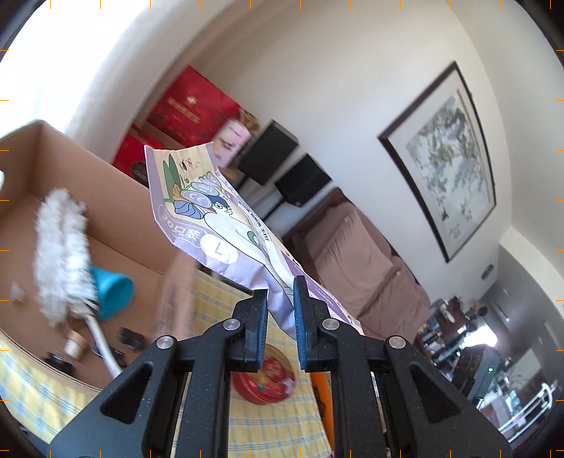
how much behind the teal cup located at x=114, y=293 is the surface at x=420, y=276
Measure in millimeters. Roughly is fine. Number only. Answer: 1610
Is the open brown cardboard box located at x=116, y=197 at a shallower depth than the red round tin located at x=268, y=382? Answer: Yes.
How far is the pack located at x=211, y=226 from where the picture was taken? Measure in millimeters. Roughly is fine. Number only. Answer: 111
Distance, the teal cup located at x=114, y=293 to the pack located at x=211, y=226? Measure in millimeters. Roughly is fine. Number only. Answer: 222
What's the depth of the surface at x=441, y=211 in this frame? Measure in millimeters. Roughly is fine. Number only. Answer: 1447
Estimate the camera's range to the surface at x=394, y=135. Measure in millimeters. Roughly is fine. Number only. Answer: 1084
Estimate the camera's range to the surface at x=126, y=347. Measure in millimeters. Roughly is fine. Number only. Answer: 200
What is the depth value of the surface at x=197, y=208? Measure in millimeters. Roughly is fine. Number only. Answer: 117
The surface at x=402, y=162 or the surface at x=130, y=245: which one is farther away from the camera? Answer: surface at x=402, y=162
